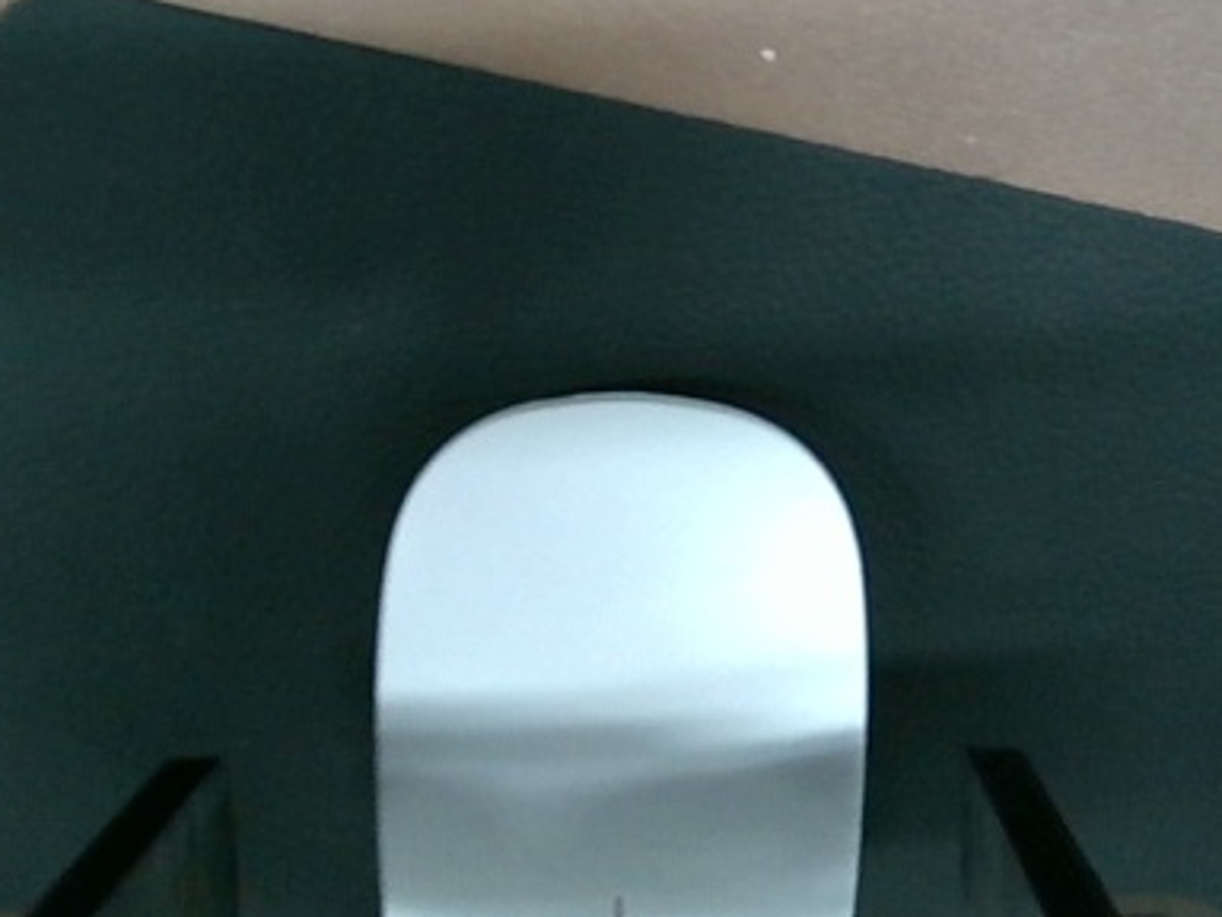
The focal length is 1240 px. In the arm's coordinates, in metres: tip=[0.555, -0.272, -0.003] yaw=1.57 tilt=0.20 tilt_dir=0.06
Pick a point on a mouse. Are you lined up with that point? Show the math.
Mouse: pixel (622, 727)
Going straight down, the gripper lands at: (604, 776)
Offset right in the image ≈ 0.004 m
Offset up in the image ≈ 0.018 m
Image right, in the arm's axes = (cos(yaw), sin(yaw)) = (cos(1.57), sin(1.57)) = (0.001, 1.000)
Image up, in the arm's axes = (-sin(yaw), cos(yaw)) = (-1.000, 0.001)
Move = offset right × image right + offset up × image up = 0.004 × (0.001, 1.000) + 0.018 × (-1.000, 0.001) = (-0.018, 0.004) m
New position = tip + move = (0.555, -0.272) + (-0.018, 0.004) = (0.537, -0.268) m
Distance to move = √((-0.018)² + 0.004²) = 0.018 m
Lined up (within 0.02 m)? 0.018 < 0.02, so yes
